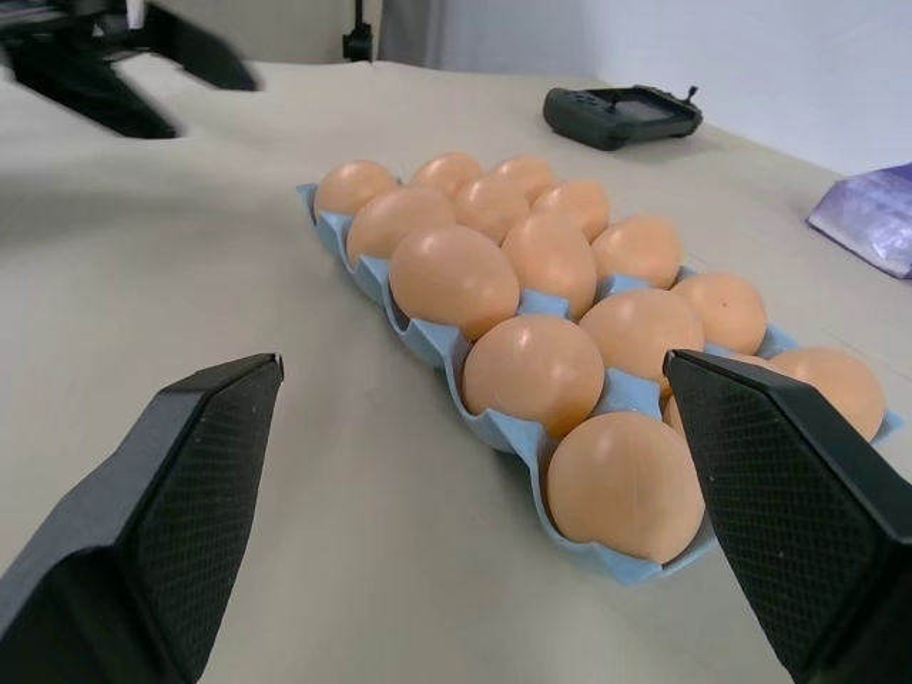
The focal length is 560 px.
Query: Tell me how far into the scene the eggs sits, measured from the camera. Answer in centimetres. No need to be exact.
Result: 18
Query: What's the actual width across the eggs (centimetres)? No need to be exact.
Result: 4
